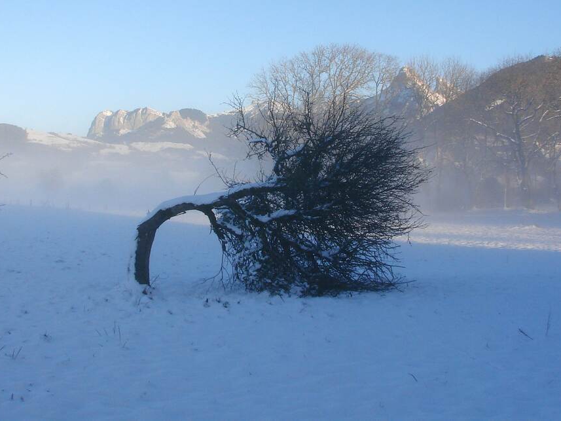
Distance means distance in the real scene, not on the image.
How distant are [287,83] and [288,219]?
27.9m

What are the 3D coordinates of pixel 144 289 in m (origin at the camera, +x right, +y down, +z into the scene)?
(-3.05, 1.76, 10.42)

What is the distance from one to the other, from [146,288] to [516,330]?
7.30 meters

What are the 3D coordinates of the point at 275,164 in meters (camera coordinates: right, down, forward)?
(-0.13, -1.12, 11.48)

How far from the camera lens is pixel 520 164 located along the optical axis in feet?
134

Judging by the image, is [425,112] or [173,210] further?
[425,112]

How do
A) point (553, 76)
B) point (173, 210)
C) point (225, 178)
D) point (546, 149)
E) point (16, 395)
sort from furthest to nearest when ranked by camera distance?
1. point (546, 149)
2. point (553, 76)
3. point (225, 178)
4. point (173, 210)
5. point (16, 395)

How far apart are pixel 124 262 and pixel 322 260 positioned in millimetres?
7844

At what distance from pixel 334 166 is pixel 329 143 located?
1.79 ft

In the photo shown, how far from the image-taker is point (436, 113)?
42265 millimetres

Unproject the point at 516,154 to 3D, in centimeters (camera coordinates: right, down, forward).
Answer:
(1954, -462, 4116)

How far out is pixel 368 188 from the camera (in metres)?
10.9

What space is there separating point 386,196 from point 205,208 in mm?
4233

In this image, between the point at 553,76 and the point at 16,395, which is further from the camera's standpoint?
the point at 553,76

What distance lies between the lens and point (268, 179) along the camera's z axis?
1159 centimetres

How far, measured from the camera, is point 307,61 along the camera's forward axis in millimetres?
38163

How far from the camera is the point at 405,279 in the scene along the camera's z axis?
45.8 ft

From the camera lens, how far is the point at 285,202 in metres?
11.4

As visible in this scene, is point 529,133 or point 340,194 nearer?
point 340,194

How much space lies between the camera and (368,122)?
12.3 m

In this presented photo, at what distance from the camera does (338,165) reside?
11.0 meters

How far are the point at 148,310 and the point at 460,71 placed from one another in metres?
42.5

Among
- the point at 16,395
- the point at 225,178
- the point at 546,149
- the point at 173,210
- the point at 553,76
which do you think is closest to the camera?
the point at 16,395
